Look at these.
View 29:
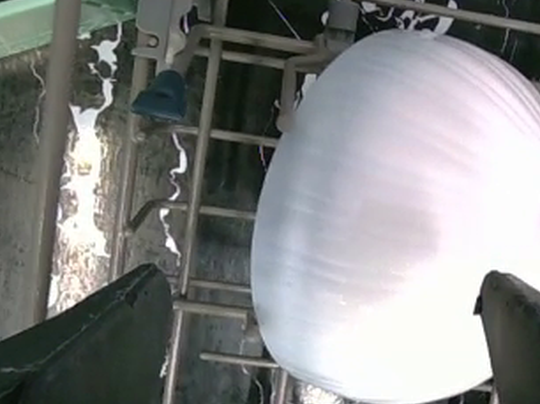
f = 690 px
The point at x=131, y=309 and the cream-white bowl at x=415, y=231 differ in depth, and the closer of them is the point at x=131, y=309.
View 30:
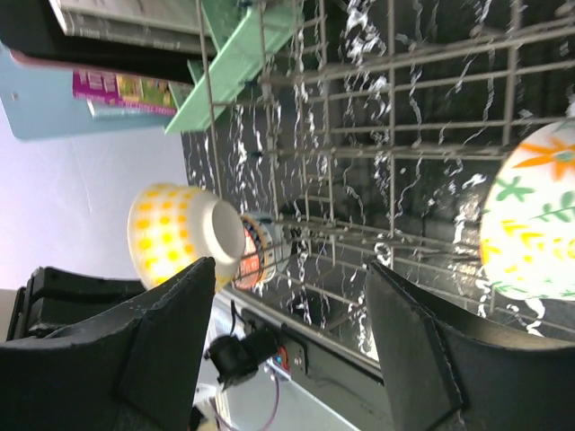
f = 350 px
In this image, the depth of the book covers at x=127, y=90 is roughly 22.6 inches.
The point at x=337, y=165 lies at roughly 19.1 inches from the camera.
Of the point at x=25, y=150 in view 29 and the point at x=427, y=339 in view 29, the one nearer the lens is the point at x=427, y=339 in view 29.
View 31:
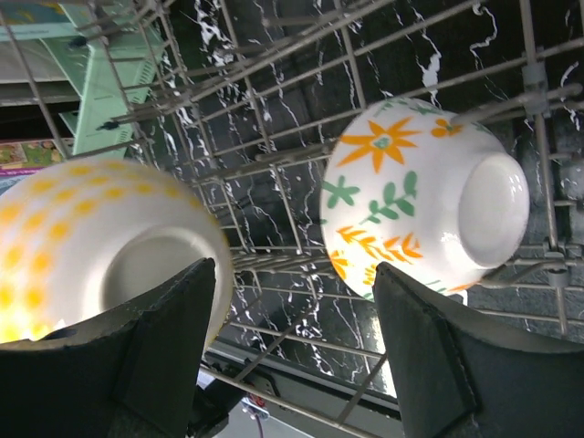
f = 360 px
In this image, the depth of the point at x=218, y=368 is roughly 27.8 inches.
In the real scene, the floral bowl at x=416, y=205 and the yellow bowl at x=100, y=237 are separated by 5.0 inches, point to point.
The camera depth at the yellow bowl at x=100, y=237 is 5.1 inches.
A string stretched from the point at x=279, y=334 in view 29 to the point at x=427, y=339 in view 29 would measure 1.6 inches.
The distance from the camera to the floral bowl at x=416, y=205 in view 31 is 6.2 inches.
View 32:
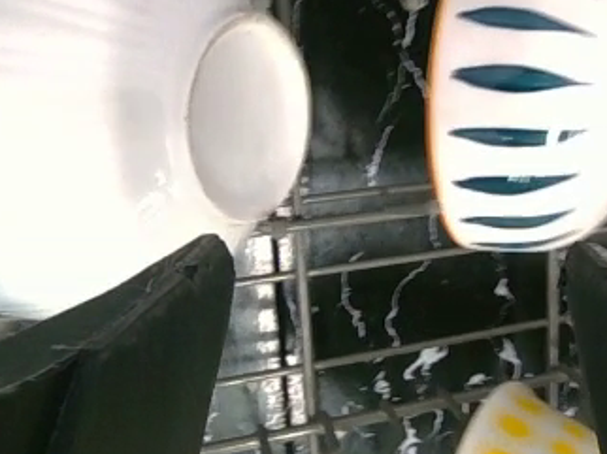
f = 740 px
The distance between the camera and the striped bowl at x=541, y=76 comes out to 7.2 inches.
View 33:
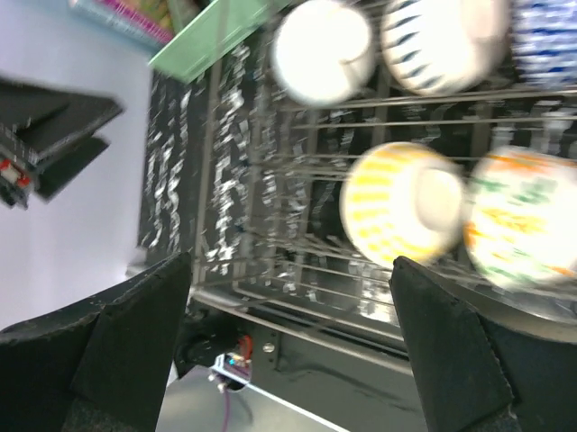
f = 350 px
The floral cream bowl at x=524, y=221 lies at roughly 9.7 inches from the camera.
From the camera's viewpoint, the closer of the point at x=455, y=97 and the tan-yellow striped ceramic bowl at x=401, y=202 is the tan-yellow striped ceramic bowl at x=401, y=202.
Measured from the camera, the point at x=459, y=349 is 3.6 inches away.
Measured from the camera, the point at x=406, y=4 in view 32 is 11.7 inches away.
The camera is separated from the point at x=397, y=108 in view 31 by 7.3 inches.
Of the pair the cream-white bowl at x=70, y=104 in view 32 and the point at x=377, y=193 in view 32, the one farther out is the point at x=377, y=193 in view 32.
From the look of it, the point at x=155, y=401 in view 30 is 3.4 inches from the camera.
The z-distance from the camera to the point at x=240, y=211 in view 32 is 7.6 inches.
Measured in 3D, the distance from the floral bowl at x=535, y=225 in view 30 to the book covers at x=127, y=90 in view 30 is 23.5 inches.
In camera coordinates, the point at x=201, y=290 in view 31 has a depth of 5.1 inches.
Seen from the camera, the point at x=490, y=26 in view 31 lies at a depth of 9.1 inches.
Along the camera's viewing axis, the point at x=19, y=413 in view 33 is 2.4 inches out.
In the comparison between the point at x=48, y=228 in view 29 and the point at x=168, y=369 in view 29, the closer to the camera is the point at x=48, y=228 in view 29.
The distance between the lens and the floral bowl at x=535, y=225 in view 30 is 7.6 inches.
